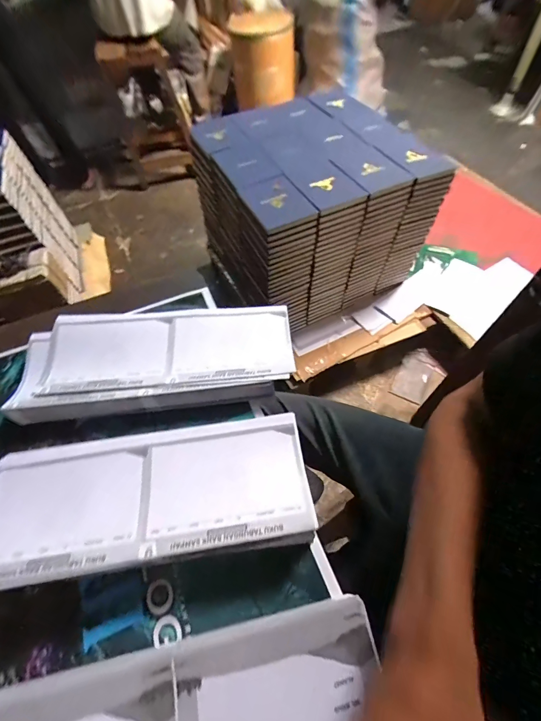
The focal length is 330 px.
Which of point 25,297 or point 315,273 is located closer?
point 315,273

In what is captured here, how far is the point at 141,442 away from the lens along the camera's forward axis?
34.7cm

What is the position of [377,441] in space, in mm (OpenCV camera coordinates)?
(162, 122, 502)

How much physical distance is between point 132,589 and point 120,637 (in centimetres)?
3.5

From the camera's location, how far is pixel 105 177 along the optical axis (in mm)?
2208

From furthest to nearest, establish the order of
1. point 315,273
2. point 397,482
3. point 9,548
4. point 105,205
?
point 105,205, point 315,273, point 397,482, point 9,548

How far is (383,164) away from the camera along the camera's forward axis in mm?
1019

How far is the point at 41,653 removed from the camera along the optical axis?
0.290 meters

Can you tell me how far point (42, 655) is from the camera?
28.9cm

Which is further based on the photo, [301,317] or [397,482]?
[301,317]

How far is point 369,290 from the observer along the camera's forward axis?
1273mm

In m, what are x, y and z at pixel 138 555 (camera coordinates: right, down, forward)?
(-0.113, 0.166, 0.283)

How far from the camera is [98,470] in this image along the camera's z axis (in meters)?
0.335

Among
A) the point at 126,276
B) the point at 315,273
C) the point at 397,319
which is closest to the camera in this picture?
the point at 315,273

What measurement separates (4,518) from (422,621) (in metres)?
0.355

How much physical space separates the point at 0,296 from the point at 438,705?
1.516 m

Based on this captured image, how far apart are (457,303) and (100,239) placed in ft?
5.884

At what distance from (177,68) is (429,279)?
6.302 feet

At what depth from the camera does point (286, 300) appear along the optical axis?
3.582 ft

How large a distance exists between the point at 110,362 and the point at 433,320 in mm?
1176

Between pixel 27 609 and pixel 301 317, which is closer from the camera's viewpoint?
pixel 27 609

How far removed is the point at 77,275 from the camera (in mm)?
1469

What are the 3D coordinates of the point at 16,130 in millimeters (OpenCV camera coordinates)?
(-1551, -1405, 2031)
